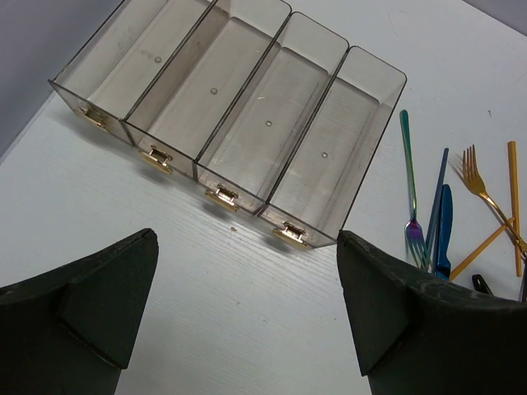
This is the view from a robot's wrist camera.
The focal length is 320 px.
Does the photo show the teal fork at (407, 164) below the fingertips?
No.

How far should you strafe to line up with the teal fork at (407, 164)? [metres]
0.199 metres right.

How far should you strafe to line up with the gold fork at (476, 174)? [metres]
0.299 metres right.

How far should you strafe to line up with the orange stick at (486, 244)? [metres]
0.298 metres right.

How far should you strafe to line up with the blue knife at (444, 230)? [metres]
0.240 metres right.

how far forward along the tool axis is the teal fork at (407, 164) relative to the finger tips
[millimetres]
222 millimetres.

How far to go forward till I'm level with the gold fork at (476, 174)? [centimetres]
22.1 centimetres.

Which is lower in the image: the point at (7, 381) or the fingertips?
The point at (7, 381).

